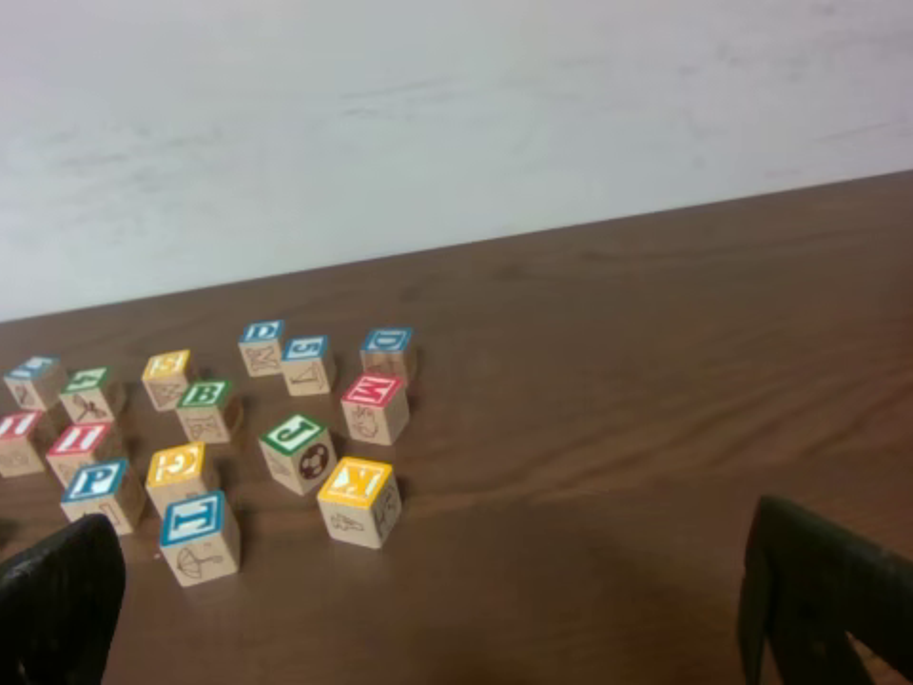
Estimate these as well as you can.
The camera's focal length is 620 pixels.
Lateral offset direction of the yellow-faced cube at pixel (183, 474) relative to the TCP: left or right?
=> I'm going with left.
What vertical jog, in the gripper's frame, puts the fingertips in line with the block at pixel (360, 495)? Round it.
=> The up/down offset of the block at pixel (360, 495) from the tool axis, in the tool frame, is 12 centimetres down.
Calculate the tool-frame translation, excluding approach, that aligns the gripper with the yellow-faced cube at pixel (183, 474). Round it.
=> It's 13 centimetres left and 13 centimetres down in the gripper's frame.
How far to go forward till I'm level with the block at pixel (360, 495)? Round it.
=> 17 centimetres forward.
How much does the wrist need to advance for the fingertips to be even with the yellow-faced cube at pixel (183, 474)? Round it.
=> The yellow-faced cube at pixel (183, 474): 20 centimetres.
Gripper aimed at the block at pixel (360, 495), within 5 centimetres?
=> no
